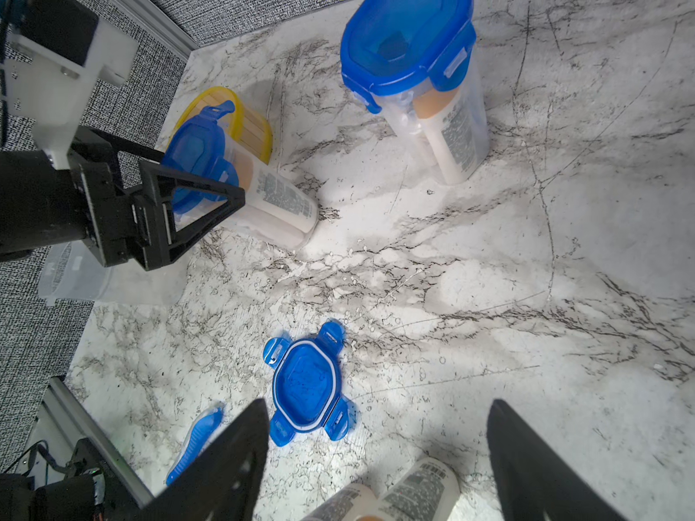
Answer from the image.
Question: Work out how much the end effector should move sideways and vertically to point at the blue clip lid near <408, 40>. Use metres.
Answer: Right 0.02m, then up 0.12m

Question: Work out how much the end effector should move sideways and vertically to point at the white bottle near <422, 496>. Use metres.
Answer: Right 0.03m, then down 0.13m

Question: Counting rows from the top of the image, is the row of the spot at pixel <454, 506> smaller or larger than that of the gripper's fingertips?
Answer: Larger

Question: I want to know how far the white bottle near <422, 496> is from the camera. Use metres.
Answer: 0.19m

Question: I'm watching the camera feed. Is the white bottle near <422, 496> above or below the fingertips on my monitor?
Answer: Below

